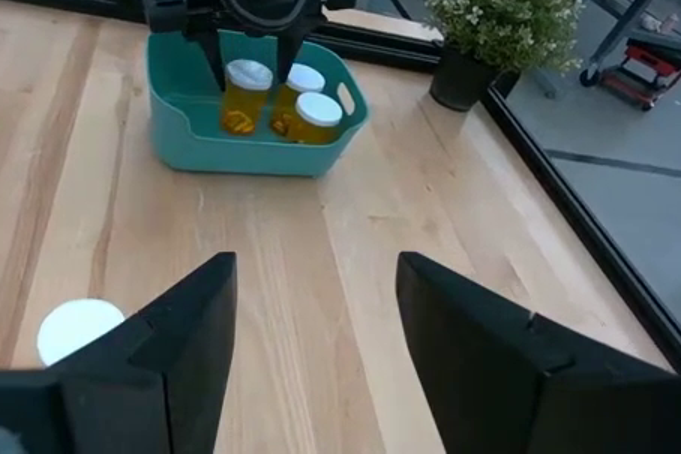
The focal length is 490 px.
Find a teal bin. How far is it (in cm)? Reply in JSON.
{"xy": [195, 147], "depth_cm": 41.7}
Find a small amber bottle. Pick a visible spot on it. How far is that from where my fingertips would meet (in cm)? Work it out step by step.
Where the fingertips would meet: pixel (317, 269), depth ≈ 10.9 cm
Small amber bottle: pixel (305, 80), depth ≈ 48.4 cm
Ahead = object depth - fingertip depth = 48.4 - 10.9 = 37.5 cm
Right of the fingertips ≈ 2.5 cm
Down from the fingertips ≈ -12.4 cm
Distance = √(ahead² + right² + down²) = √(37.5² + 2.5² + (-12.4)²) = 39.6 cm
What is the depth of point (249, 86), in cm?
45.9
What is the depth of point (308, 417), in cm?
31.4
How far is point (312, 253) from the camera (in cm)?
41.5
